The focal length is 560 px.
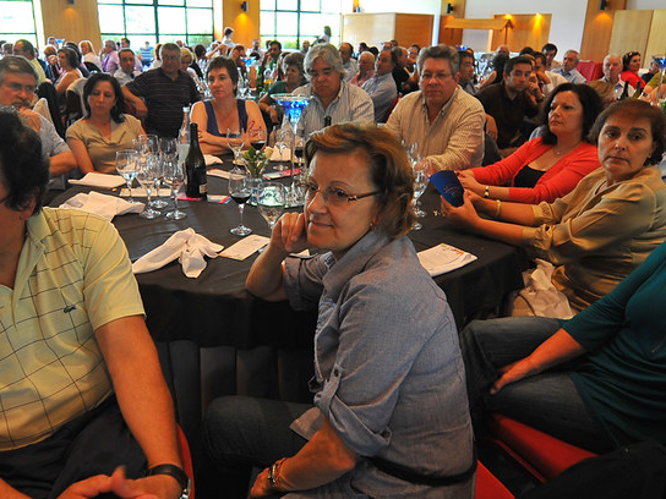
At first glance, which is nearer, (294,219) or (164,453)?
(164,453)

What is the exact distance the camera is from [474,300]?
2.15 m

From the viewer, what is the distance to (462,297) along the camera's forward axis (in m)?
2.08

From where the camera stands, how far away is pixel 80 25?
53.9 feet

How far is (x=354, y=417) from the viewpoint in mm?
1211

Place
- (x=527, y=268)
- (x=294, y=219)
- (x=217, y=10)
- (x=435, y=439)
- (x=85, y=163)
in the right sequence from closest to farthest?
(x=435, y=439), (x=294, y=219), (x=527, y=268), (x=85, y=163), (x=217, y=10)

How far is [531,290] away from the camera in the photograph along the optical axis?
2434 millimetres

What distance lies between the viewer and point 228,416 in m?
1.69

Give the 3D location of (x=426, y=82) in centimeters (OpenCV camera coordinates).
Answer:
(60, -109, 371)

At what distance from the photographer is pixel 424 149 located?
3.93 meters

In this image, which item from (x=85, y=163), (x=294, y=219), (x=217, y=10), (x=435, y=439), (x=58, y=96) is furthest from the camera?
(x=217, y=10)

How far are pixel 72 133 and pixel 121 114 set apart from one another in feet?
1.37

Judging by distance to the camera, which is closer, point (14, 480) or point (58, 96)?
point (14, 480)

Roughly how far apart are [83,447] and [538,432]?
1349 millimetres

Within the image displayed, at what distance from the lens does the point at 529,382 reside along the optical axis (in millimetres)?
1885

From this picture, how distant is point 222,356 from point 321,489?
29.5 inches

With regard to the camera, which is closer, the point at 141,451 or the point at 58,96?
the point at 141,451

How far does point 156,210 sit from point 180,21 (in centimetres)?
1945

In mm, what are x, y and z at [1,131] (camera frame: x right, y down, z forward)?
(-764, -271, 1259)

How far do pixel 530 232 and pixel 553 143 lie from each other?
3.92 ft

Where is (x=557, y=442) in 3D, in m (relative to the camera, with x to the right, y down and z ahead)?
(0.69, 0.60, 1.78)

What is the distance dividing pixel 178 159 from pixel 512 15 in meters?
17.5

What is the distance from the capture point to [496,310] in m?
2.46
